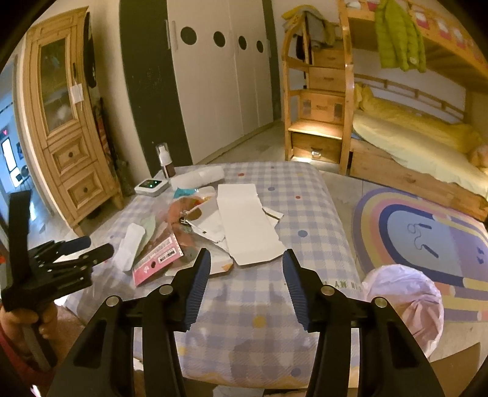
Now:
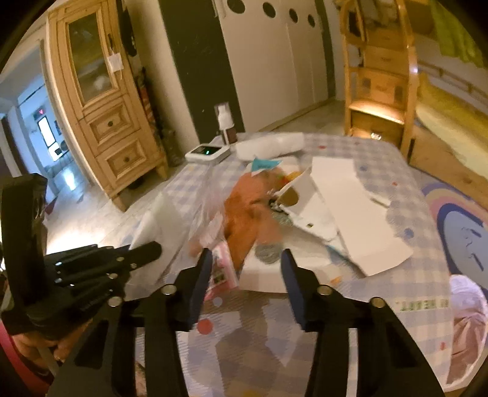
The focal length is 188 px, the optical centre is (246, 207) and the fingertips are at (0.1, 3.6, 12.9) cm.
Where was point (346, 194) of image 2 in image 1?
[243, 210]
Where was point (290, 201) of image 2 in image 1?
[193, 217]
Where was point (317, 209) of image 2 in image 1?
[213, 222]
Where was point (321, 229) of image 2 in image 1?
[211, 235]
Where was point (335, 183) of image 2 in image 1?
[237, 203]
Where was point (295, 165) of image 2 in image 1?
[211, 192]
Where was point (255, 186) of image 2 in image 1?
[175, 209]
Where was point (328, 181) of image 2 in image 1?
[231, 202]
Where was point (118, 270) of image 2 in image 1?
[84, 263]
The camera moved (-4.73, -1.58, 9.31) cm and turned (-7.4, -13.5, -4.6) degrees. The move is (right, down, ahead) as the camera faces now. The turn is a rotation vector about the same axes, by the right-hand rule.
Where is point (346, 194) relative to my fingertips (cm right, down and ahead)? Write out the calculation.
Match in image 1: (243, 210)
Lens distortion: too large to triangulate
Depth by eye ≈ 21.4 cm
Right of the camera ≈ 12.6 cm
Down from the camera ≈ -1.6 cm
From the fingertips = (right, down, depth) − fingertips = (12.6, -1.6, 21.4) − (0.1, 3.6, 12.9) = (12.5, -5.2, 8.5) cm
Between the fingers? no
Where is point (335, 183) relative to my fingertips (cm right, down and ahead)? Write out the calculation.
Match in image 1: (237, 203)
Lens distortion: too large to triangulate
Depth by eye ≈ 22.1 cm
Right of the camera ≈ 11.3 cm
Down from the camera ≈ -3.0 cm
From the fingertips = (right, down, depth) − fingertips = (11.3, -3.0, 22.1) − (0.1, 3.6, 12.9) = (11.2, -6.6, 9.2) cm
Between the fingers? no
